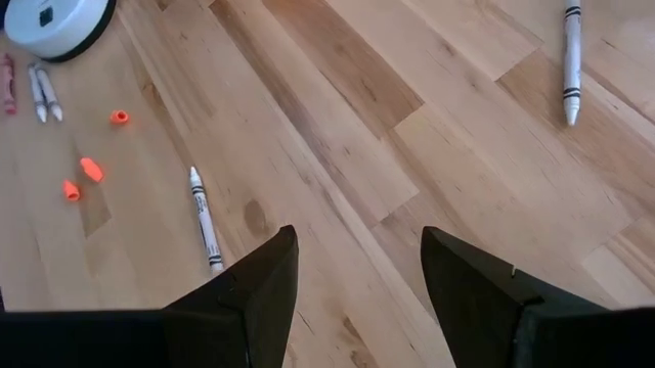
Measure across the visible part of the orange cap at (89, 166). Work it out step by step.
Physical span: about 2.7 cm
Edge pixels: (83, 158), (100, 180)
Span in the image = sqrt((100 - 83)^2 + (180 - 158)^2) = 28 px
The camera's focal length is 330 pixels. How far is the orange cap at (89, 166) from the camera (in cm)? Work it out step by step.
Distance = focal length * physical span / span in the image = 330 * 2.7 / 28 = 31.8 cm
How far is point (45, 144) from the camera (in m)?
0.35
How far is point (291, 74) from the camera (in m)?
0.28
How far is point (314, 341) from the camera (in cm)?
21.9
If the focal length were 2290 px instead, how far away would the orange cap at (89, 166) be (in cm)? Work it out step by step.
Distance = focal length * physical span / span in the image = 2290 * 2.7 / 28 = 220.8 cm
